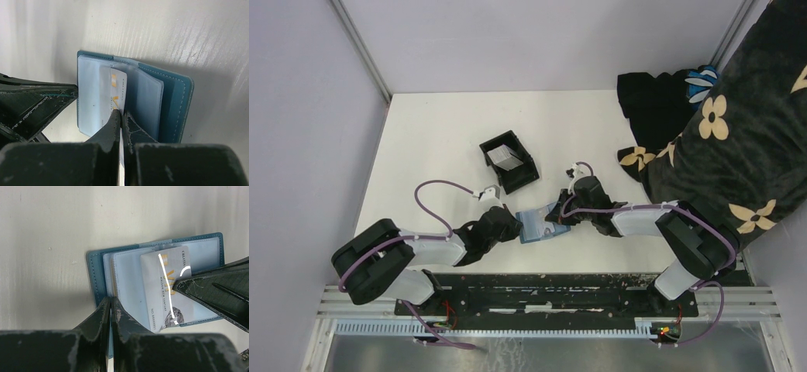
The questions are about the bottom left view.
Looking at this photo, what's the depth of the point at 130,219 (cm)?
The point at 130,219 sits about 16.6 cm away.
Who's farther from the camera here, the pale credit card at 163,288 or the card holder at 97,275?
It's the pale credit card.
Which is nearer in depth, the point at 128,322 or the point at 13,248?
The point at 128,322, it seems.
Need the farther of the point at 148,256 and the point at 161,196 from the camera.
The point at 161,196, by depth.
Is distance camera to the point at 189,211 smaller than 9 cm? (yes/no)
no
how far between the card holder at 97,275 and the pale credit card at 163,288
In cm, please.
It's about 7.1 cm.
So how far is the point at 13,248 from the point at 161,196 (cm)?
roughly 15.8 cm
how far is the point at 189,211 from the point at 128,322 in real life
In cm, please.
19.2 cm or so.
